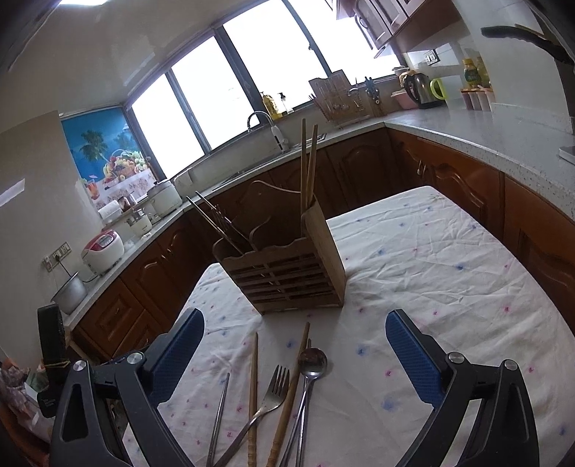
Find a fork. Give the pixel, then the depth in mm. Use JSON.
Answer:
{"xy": [275, 391], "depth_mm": 215}

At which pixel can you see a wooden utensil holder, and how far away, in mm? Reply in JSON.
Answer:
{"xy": [289, 273], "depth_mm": 286}

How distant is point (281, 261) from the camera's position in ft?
0.916

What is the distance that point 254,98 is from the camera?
67.23 inches

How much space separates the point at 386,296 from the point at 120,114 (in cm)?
283.6

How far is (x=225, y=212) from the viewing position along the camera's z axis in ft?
4.821

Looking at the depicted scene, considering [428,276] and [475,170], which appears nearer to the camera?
[428,276]

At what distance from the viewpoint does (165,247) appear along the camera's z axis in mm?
1296

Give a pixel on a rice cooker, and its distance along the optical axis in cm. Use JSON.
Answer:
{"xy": [102, 250], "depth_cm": 97.6}

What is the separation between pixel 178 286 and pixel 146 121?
1.896 metres

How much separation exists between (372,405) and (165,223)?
60.52 inches

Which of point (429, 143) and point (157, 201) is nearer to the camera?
point (429, 143)

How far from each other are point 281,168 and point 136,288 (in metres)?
1.055

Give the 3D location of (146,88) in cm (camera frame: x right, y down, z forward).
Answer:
(-149.2, -155.9, 170.0)

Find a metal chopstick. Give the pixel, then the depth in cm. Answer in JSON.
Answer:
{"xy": [219, 416], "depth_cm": 20.4}

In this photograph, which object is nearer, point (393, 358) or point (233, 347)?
point (393, 358)

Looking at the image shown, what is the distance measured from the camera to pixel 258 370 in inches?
10.06

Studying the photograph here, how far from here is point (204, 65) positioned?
1.598 metres

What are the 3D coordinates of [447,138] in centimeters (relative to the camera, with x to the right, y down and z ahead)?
(36.9, -22.7, 40.2)

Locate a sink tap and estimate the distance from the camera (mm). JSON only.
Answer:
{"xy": [277, 137], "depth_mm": 1563}

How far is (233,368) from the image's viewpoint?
271 mm

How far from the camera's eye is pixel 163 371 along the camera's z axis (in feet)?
0.208

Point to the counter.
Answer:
(485, 140)
